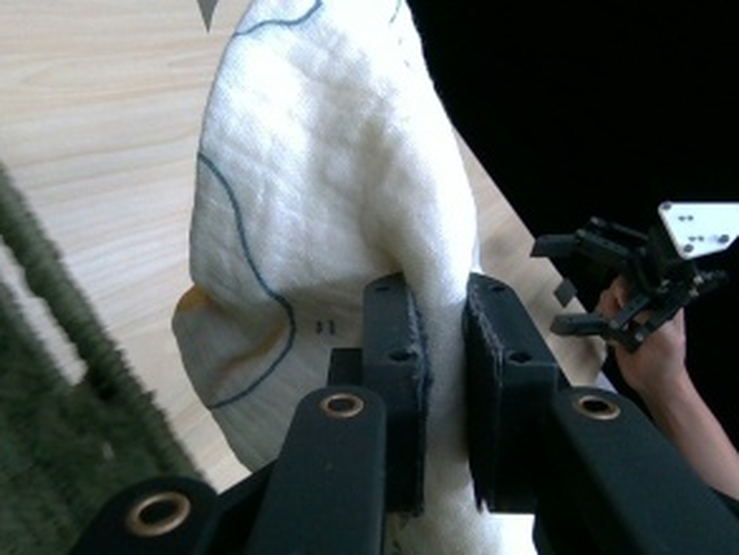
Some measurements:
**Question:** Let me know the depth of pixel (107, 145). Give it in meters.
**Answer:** Maybe 0.323 meters.

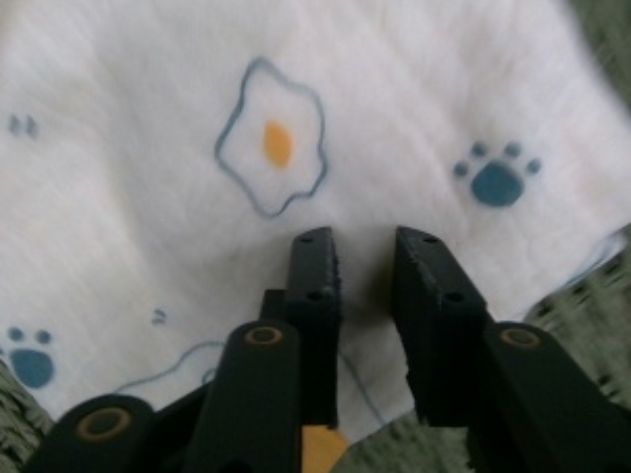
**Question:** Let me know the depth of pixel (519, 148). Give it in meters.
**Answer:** Maybe 0.096 meters.

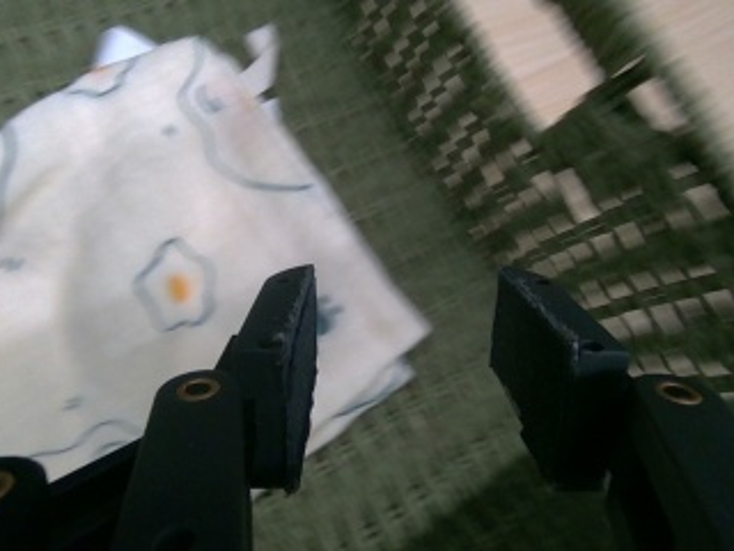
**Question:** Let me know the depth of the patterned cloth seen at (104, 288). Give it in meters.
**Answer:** Maybe 0.165 meters.

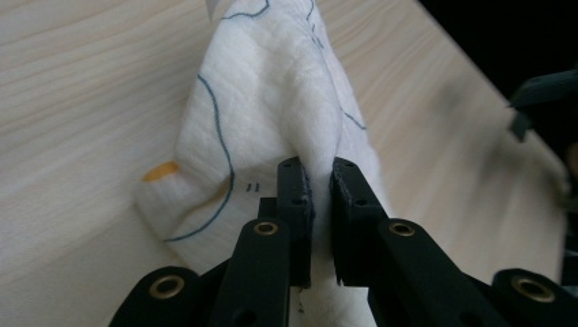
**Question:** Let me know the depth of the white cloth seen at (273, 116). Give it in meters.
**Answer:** Maybe 0.099 meters.

